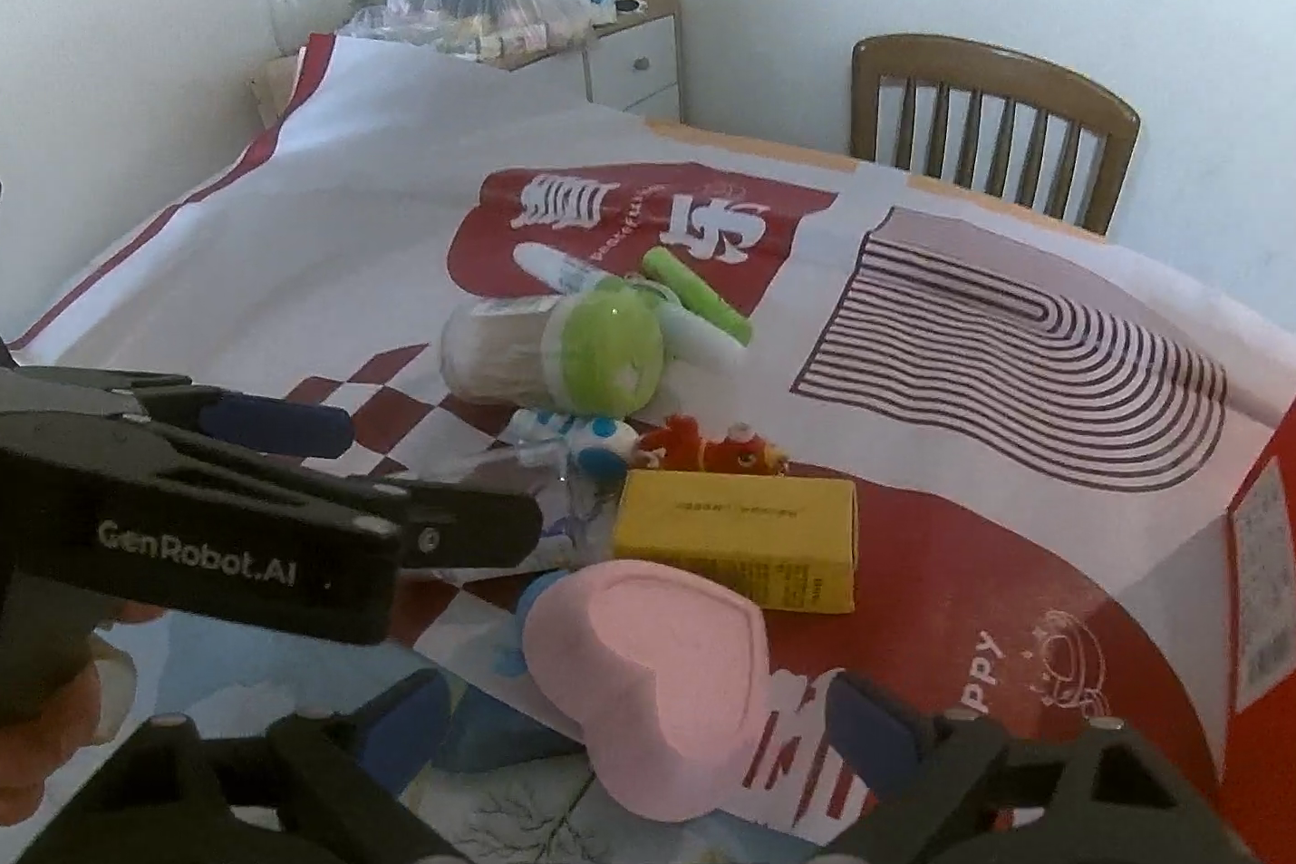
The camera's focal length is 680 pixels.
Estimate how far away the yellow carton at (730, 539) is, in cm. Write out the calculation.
Physical size: about 7.1 cm
Edge pixels: (614, 532), (856, 548)
Size in pixels = sqrt((856 - 614)^2 + (548 - 532)^2) = 243 px
Depth = focal length * physical size / size in pixels = 680 * 7.1 / 243 = 19.9 cm
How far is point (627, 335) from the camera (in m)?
0.230
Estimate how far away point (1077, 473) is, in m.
0.238
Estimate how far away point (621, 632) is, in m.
0.126
